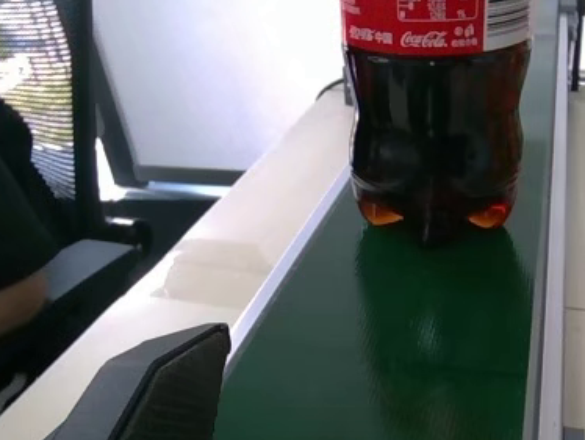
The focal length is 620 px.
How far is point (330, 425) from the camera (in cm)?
14.4
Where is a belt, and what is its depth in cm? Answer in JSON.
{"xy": [413, 418], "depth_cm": 14.5}
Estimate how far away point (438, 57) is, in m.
0.18
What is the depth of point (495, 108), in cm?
19.5
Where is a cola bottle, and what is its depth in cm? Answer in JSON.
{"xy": [435, 58], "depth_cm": 18.1}
